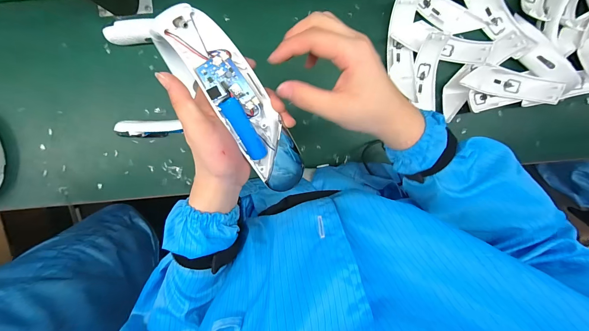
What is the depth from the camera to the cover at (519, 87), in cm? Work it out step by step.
Edge pixels: (466, 75), (562, 94)
Physical span across the view ≈ 18.1 cm
Apparent span = √((562 − 466)² + (94 − 75)²) = 98 px
Focal length ≈ 280 px
Depth = focal length × physical span ÷ apparent span = 280 × 18.1 ÷ 98 = 51.7 cm
